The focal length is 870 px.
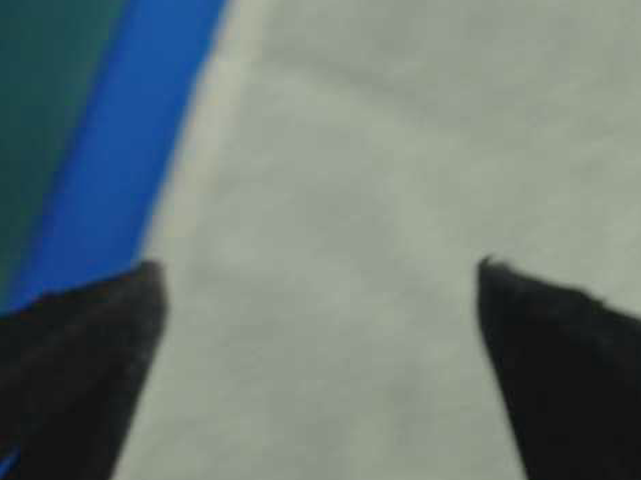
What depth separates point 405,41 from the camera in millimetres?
363

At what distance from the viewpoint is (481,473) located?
33.2cm

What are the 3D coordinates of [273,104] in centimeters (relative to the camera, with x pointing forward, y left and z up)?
(37.1, 2.0, 5.7)

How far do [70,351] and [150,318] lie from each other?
1.50 inches

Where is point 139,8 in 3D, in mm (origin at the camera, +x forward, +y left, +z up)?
(388, 80, 103)

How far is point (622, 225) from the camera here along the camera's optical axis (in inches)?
13.18

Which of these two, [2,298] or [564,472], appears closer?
[564,472]

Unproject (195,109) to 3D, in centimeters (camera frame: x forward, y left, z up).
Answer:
(37.7, 5.4, 5.7)

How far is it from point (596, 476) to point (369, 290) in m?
0.224

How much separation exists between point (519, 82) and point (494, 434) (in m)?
0.139

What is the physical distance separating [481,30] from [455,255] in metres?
0.093

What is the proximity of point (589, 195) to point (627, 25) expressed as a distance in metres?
0.070

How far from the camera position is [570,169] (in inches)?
13.45

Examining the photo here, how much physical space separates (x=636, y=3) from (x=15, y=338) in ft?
0.993

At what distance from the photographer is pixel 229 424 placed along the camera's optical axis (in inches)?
13.98

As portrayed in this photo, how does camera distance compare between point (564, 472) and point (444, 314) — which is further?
point (444, 314)

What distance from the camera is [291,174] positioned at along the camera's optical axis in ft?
1.196

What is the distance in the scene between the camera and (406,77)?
14.19 inches

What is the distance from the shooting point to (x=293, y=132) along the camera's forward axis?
0.367 meters

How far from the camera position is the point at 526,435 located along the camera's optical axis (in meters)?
0.137
